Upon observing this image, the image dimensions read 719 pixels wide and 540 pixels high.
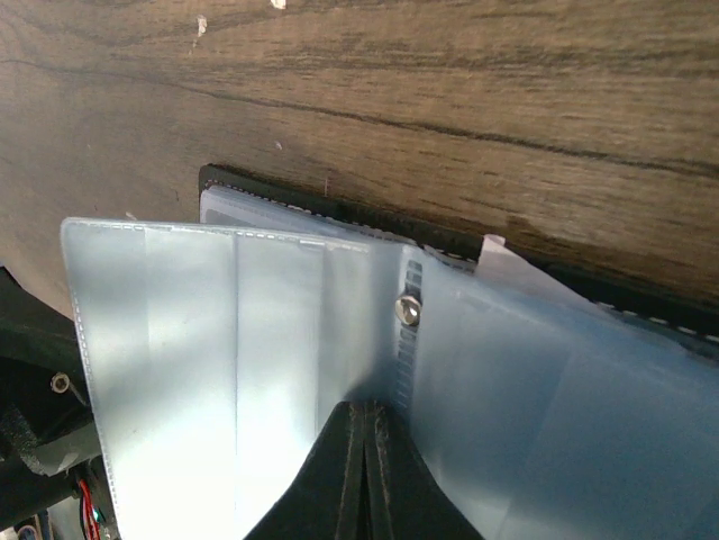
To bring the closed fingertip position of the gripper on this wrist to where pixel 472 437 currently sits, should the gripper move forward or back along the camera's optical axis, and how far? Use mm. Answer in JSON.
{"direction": "back", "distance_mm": 26}

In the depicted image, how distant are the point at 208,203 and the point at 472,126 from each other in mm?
73

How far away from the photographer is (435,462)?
0.252 ft

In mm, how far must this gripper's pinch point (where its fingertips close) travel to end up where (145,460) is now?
56

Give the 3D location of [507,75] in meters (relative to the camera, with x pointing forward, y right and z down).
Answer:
(0.064, 0.022, -0.029)

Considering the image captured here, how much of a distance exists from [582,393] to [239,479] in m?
0.10

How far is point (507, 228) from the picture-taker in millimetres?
70

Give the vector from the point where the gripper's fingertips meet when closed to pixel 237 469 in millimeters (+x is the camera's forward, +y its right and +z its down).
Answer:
(21, -33, 19)

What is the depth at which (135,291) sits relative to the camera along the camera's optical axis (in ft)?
0.30

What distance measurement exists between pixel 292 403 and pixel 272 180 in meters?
0.05

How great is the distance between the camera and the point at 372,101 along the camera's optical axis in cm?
8.2

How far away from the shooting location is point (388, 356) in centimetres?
8.3

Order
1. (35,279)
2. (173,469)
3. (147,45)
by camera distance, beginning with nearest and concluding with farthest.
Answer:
(173,469)
(147,45)
(35,279)

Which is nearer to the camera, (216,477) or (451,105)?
(451,105)

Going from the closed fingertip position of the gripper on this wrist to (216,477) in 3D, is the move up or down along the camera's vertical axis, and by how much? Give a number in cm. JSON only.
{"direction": "down", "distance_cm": 2.1}

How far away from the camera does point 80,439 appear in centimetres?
12.8

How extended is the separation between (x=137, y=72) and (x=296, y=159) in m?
0.09

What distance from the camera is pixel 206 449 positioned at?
4.35 inches

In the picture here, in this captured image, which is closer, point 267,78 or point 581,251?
point 581,251

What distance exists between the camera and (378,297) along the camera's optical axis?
8.1 cm

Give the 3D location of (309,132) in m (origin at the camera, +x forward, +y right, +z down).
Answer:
(0.095, -0.010, -0.030)

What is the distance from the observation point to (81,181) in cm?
21.1

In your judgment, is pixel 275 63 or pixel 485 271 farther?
pixel 275 63

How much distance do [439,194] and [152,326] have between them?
0.218 ft

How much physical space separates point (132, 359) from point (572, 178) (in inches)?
3.66

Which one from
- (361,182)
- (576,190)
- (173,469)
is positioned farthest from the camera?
(173,469)

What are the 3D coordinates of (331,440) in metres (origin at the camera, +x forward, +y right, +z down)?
(0.074, -0.004, 0.029)
